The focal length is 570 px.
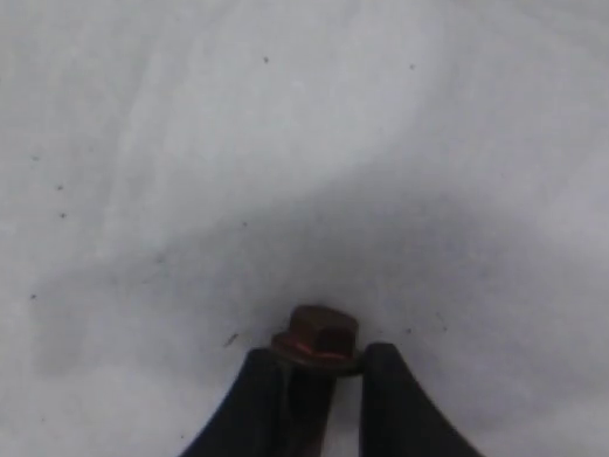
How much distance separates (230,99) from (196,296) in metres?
0.044

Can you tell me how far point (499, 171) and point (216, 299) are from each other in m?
0.070

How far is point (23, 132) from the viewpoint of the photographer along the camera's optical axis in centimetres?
11.3

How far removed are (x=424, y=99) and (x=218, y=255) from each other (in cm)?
5.6

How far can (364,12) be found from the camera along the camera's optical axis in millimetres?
114

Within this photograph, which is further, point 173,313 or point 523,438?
point 523,438

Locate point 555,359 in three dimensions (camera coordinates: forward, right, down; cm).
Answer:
(14.5, 6.4, 3.3)

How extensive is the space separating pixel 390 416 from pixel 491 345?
0.066 meters

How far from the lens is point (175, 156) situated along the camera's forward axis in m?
0.118

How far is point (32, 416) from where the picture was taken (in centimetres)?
13.1

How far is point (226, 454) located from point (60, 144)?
73 mm

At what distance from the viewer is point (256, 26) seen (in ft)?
0.369

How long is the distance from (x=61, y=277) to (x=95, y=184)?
0.072ft

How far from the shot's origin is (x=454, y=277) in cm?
13.4

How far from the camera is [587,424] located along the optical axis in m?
0.152

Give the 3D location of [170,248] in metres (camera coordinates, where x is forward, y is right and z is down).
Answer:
(0.124, -0.029, 0.004)

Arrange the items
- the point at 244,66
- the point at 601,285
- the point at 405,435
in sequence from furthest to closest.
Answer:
the point at 601,285
the point at 244,66
the point at 405,435

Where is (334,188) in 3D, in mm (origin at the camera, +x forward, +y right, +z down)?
(124, 7, -9)

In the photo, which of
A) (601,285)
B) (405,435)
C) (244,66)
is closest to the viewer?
(405,435)

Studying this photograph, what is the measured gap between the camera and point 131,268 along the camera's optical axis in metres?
0.124

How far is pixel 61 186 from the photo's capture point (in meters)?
0.117

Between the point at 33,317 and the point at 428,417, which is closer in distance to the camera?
the point at 428,417
